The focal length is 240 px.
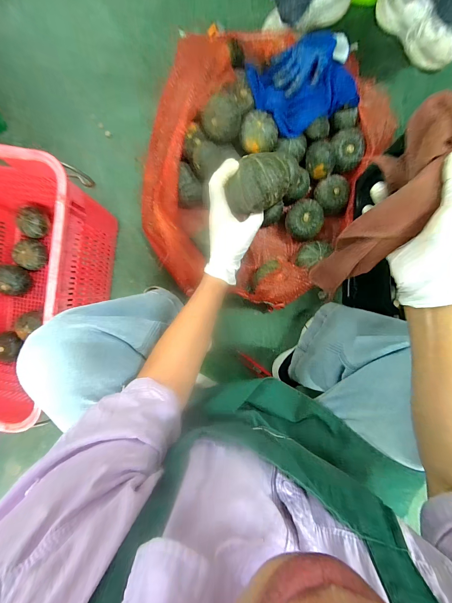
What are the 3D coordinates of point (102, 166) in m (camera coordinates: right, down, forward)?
(-0.403, -0.441, 0.792)

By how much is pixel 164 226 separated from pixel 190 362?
443 millimetres

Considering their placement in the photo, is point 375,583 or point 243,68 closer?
point 375,583

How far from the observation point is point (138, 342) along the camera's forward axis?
0.408 m

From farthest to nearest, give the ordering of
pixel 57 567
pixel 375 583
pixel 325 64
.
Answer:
pixel 325 64 → pixel 375 583 → pixel 57 567

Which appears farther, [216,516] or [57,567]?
[216,516]

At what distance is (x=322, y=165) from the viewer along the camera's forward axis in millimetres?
674

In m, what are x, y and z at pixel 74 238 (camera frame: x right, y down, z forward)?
(-0.369, -0.155, 0.591)

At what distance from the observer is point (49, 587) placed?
0.128m

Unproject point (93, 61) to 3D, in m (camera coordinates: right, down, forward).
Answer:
(-0.424, -0.769, 0.778)

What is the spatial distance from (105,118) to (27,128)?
251 mm

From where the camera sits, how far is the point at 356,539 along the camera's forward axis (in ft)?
0.639

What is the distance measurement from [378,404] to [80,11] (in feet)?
4.318

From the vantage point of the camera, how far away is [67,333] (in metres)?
0.324

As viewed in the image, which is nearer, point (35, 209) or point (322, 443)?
point (322, 443)

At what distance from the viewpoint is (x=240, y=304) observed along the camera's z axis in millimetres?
780

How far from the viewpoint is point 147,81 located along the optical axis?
75.0 cm

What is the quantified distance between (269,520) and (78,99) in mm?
1140

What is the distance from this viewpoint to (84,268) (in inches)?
25.50

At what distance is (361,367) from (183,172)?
0.633 meters

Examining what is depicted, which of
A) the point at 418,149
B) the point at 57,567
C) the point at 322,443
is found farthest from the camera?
the point at 322,443

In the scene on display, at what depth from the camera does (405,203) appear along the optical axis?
0.761 ft

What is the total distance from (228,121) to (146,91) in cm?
35.1
